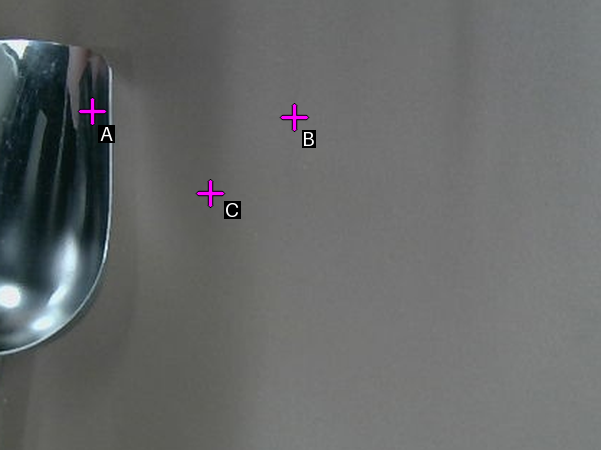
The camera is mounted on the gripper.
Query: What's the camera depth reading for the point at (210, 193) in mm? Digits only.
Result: 320
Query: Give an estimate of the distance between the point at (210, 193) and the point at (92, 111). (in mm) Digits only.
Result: 65
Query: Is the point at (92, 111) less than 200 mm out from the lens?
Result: no
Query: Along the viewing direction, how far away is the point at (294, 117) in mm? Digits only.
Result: 317
